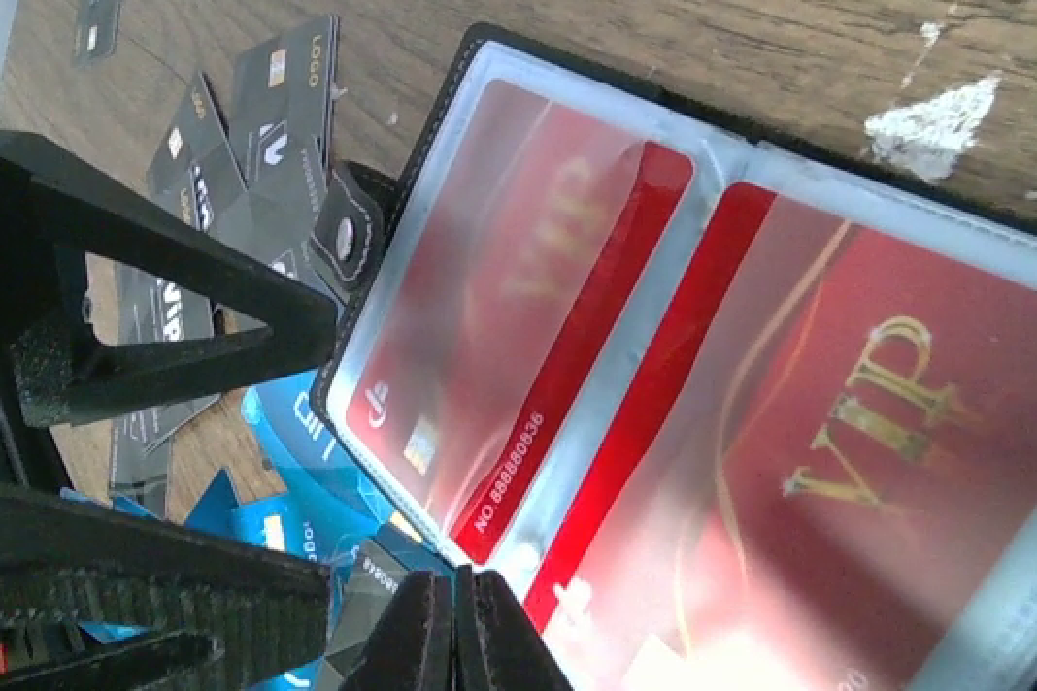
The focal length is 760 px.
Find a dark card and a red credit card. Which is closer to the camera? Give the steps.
Dark card: at (90, 30), depth ≈ 36.3 cm
Red credit card: at (552, 206), depth ≈ 14.3 cm
Depths: 14.3 < 36.3
Answer: red credit card
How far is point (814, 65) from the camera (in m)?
0.121
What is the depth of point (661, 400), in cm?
12.2
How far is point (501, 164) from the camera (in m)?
0.154
